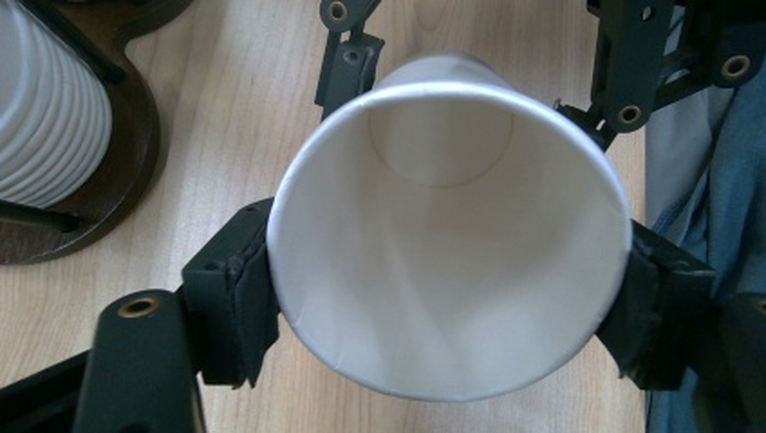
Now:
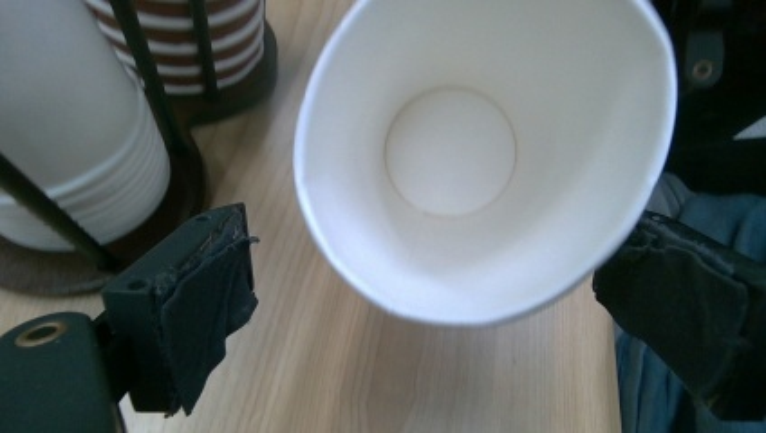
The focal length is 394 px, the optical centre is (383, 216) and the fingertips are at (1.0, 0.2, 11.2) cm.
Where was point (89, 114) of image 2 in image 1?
out of view
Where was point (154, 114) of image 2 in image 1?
[53, 37]
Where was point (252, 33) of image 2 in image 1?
out of view
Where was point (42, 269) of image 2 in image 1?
[3, 239]
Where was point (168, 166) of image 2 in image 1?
[105, 100]
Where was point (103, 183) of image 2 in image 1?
[12, 143]
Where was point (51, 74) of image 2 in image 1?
out of view
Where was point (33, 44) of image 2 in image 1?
out of view
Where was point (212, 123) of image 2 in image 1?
[150, 32]
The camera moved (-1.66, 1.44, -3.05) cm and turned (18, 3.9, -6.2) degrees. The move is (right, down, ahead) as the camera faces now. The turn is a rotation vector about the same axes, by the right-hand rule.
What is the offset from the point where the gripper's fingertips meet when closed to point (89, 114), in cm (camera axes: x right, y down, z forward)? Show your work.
Match in image 1: out of view, so can't triangulate
Depth by eye ≈ 12.8 cm
Right of the camera ≈ -9.7 cm
Down from the camera ≈ -3.4 cm
Offset = (right, down, depth) − fingertips = (-9.7, -3.4, 12.8) − (1.0, 0.2, 11.2) = (-10.7, -3.6, 1.6) cm
Is that point where the fingertips would close? no
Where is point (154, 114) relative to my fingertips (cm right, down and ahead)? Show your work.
Match in image 1: (53, 37)
Lens distortion: small
With the camera's turn undone = (53, 37) rotated by (-18, -3.9, 6.2) degrees = (56, 132)
Parallax in x = 56 − 154 = -98 px
Pixels from centre = 56 − 383 = -327 px
Depth = (focal length × move right − pixels from centre × move ahead) / parallax = (394 × (-1.66) − (-327) × (-3.05)) / (-98) = (-654.04 − 997.35) / (-98) = -1651.39 / (-98) = 16.9 cm
Right of the camera = (x − centre x) × depth / focal length = (154 − 383) × 16.9 / 394 = -9.8 cm
Down from the camera = (y − centre y) × depth / focal length = (114 − 216) × 16.9 / 394 = -4.4 cm
Offset = (right, down, depth) − fingertips = (-9.8, -4.4, 16.9) − (1.0, 0.2, 11.2) = (-10.8, -4.6, 5.7) cm
Is that point where the fingertips would close? no
